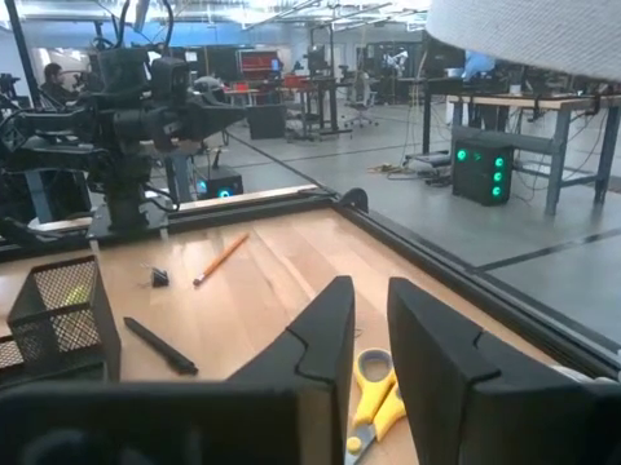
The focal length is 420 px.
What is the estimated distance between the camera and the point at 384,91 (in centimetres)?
476.5

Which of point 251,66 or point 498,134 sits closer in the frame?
point 498,134

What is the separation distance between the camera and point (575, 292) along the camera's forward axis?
2.076 m

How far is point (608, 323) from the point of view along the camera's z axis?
1813 millimetres

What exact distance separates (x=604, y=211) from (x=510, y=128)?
1034 millimetres

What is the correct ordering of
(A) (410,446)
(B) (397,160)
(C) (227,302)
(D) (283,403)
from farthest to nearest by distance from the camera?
(B) (397,160) > (C) (227,302) > (A) (410,446) > (D) (283,403)

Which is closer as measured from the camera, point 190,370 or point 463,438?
point 463,438

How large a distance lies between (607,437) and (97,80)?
0.723 meters

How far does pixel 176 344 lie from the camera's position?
44.0 cm

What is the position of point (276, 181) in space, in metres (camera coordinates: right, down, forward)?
(-0.282, -0.429, 3.580)

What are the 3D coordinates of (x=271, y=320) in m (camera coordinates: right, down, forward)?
(-0.043, 0.097, 0.470)

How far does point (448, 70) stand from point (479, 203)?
1396 millimetres

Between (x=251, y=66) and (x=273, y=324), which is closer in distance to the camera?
(x=273, y=324)

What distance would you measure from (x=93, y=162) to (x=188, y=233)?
184mm

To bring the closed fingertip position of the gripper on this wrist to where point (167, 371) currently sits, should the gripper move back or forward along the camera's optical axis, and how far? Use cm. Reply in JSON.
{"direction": "forward", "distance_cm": 29.1}

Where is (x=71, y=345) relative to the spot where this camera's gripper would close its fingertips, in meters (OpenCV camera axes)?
(-0.200, 0.069, 0.226)

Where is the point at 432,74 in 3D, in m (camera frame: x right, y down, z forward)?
(1.178, -1.524, 3.995)

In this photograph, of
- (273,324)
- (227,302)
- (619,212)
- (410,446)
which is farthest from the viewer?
(619,212)

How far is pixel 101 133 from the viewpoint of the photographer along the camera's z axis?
2.145 ft

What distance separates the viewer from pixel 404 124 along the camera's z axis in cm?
499.2

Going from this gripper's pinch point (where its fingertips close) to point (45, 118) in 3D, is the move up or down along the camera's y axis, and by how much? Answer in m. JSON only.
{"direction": "up", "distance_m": 0.206}

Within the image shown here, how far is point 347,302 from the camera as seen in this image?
0.086m

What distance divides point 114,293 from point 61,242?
0.207m

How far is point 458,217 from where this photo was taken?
10.399 ft

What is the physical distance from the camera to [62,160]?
29.45 inches

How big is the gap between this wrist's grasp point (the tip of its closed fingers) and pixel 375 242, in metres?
0.563

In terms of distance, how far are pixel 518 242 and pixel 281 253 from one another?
248.0cm
